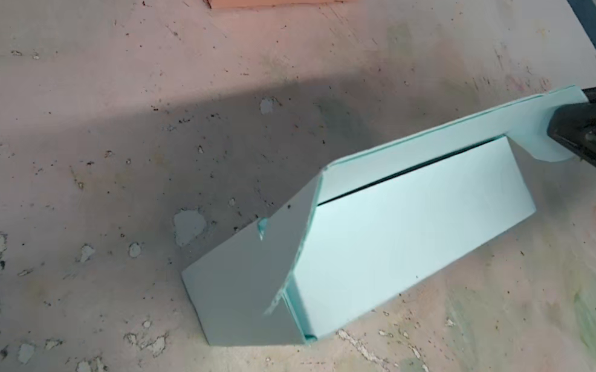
Quick one: the paper box located at (x=388, y=232) nearer the lens than the spot at (x=69, y=346)? Reply YES or NO.
YES.
Report the point-to-point distance between the paper box located at (x=388, y=232) and the spot at (x=550, y=150).
11.1 centimeters.
Camera-wise, the spot at (x=497, y=212) or the spot at (x=511, y=23), which is closer?
The spot at (x=497, y=212).
For my depth test, please say which of the spot at (x=314, y=44) and the spot at (x=118, y=143) is the farther object.
The spot at (x=314, y=44).
